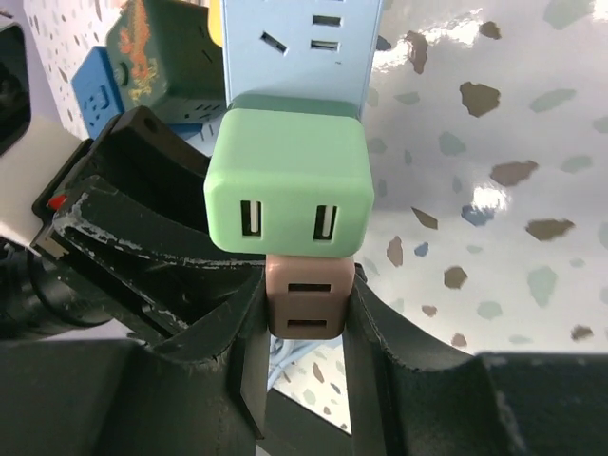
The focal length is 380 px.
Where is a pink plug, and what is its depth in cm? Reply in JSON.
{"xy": [309, 299], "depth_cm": 11.0}
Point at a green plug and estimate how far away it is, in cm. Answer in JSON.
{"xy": [288, 180], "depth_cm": 8.5}
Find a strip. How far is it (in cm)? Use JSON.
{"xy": [304, 47], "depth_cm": 10.2}
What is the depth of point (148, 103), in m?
0.207
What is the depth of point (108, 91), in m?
0.234
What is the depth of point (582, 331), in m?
0.177
